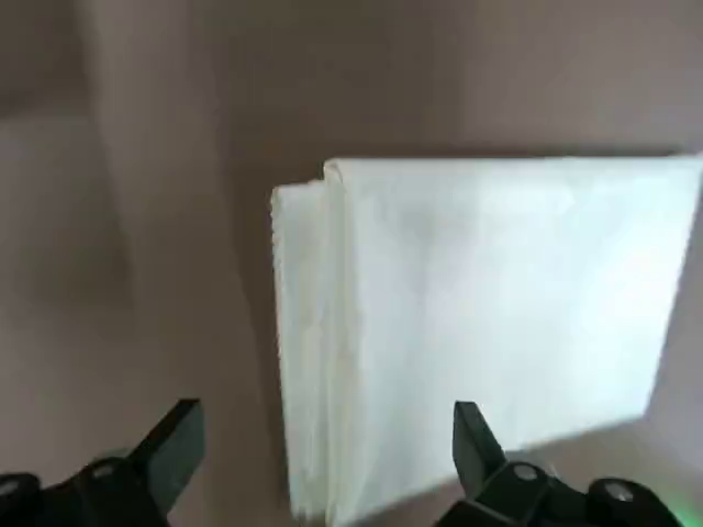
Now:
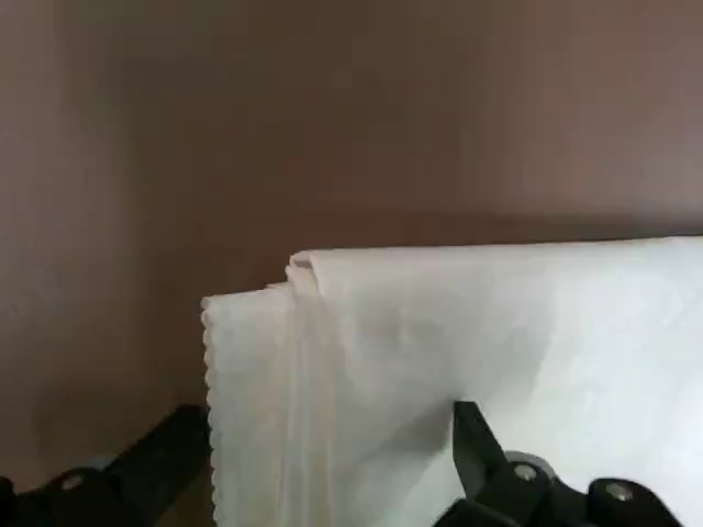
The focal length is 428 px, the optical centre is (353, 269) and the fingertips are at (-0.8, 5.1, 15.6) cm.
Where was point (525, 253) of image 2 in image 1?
[471, 165]
